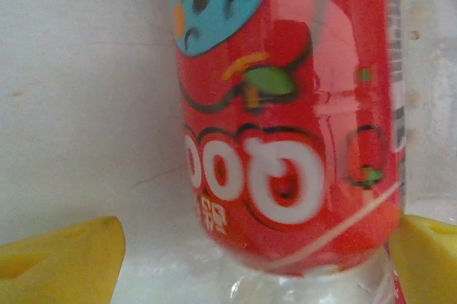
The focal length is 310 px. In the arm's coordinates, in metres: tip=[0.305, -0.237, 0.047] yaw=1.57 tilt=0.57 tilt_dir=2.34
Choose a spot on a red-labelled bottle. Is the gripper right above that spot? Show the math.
Red-labelled bottle: pixel (290, 110)
Spot straight below the gripper: (256, 231)
Gap right in the picture ≈ -0.005 m, after correcting for the viewing angle (in raw pixels, the point is right of the landing spot)
Gap up in the picture ≈ 0.038 m
Picture right, in the arm's axes = (cos(yaw), sin(yaw)) = (cos(1.57), sin(1.57)) = (0.001, 1.000)
Picture up, in the arm's axes = (-sin(yaw), cos(yaw)) = (-1.000, 0.001)
Move = gap right × picture right + gap up × picture up = -0.005 × (0.001, 1.000) + 0.038 × (-1.000, 0.001) = (-0.038, -0.005) m
Target = tip + move = (0.305, -0.237) + (-0.038, -0.005) = (0.267, -0.242) m
Length of the move = √((-0.038)² + (-0.005)²) = 0.038 m
Lined up (within 0.02 m)? 0.038 ≥ 0.02, so no
